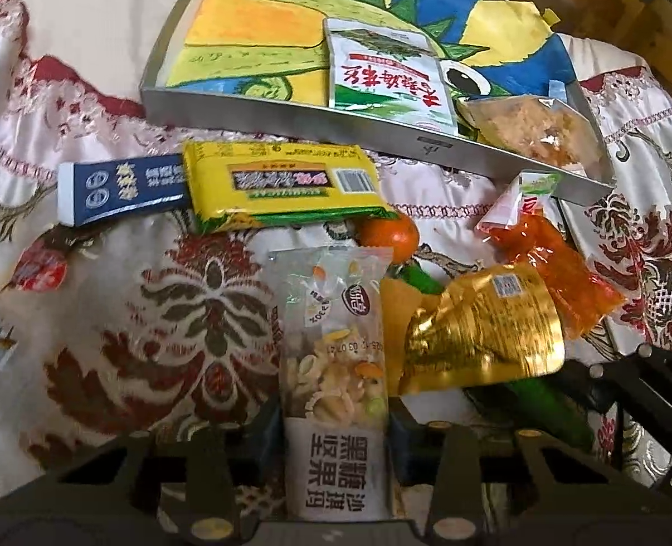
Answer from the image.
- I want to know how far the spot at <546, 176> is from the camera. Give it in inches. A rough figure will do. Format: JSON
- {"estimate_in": 10}
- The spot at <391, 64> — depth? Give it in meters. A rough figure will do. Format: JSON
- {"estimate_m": 0.28}
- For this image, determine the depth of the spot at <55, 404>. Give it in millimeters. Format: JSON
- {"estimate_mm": 131}
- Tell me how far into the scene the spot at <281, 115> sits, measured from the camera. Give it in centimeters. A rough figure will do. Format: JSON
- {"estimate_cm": 23}
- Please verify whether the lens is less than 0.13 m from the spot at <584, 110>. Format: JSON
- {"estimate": false}
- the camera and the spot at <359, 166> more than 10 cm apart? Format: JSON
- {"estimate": true}
